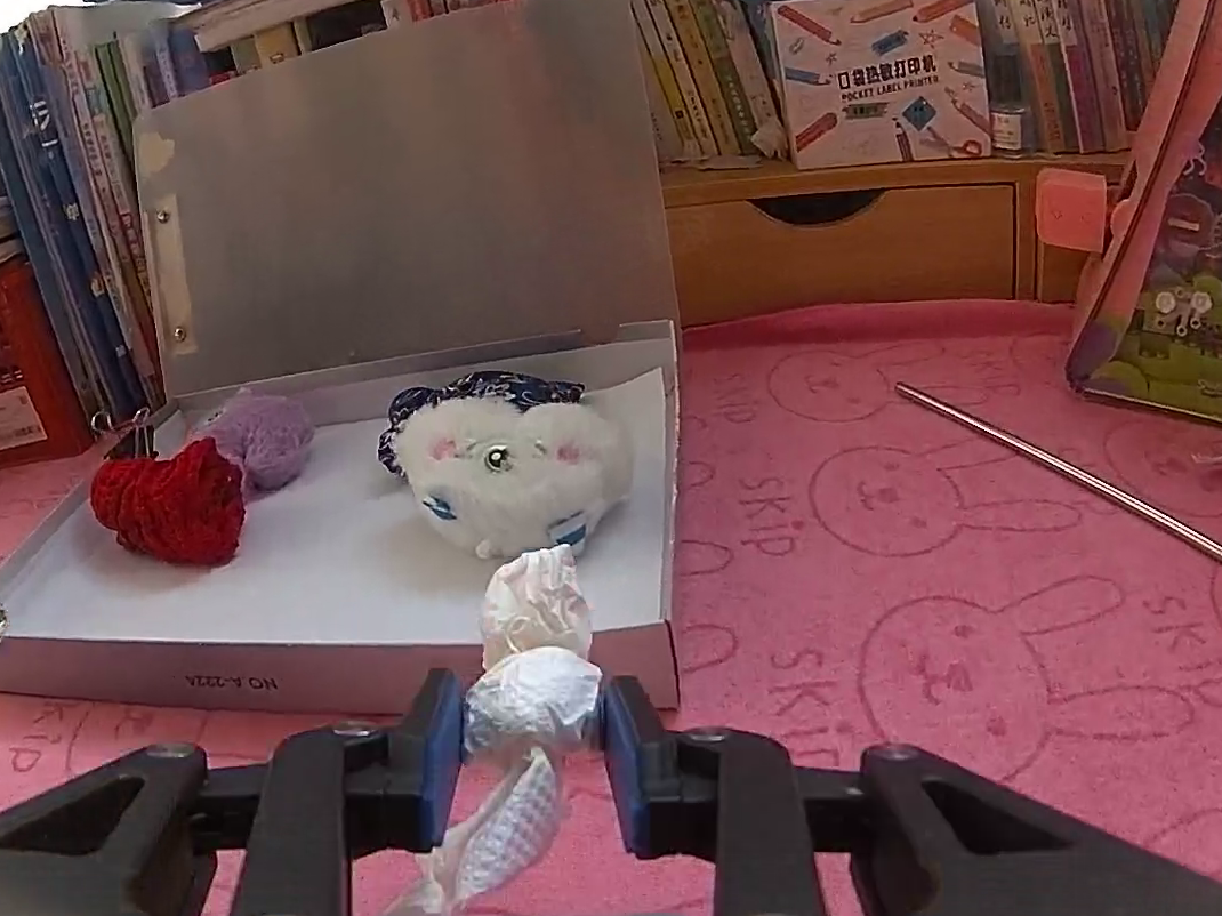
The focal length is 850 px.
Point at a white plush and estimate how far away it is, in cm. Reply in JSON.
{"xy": [513, 465], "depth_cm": 31.0}
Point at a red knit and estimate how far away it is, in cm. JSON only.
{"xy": [170, 505], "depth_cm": 34.7}
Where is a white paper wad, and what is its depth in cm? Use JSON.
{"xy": [536, 688], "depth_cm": 13.7}
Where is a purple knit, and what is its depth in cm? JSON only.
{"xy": [267, 436], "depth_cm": 41.4}
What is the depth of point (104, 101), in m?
0.451
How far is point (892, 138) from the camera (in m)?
0.404
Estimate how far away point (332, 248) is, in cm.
45.5
